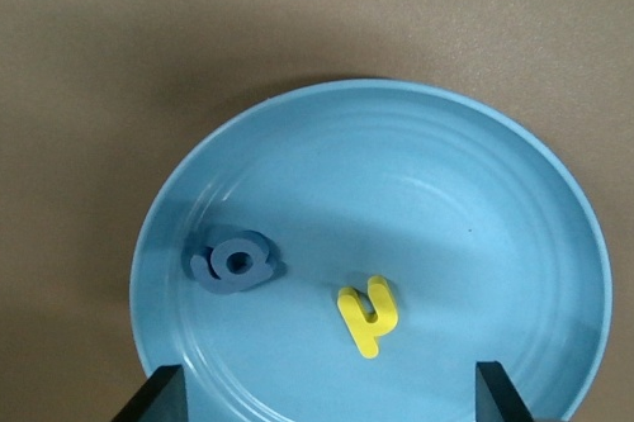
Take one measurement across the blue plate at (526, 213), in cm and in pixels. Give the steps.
Actual size ~ 19.3 cm
Edge pixels: (131, 286), (611, 286)
Size in pixels = 611 - 131 = 480 px
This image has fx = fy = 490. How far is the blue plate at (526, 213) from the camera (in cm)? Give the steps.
Depth = focal length * actual size / size in pixels = 490 * 19.3 / 480 = 19.7 cm
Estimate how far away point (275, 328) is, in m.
0.226
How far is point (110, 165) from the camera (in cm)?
20.9
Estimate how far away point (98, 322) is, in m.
0.229
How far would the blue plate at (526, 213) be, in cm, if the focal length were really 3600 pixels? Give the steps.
Depth = focal length * actual size / size in pixels = 3600 * 19.3 / 480 = 144.8 cm
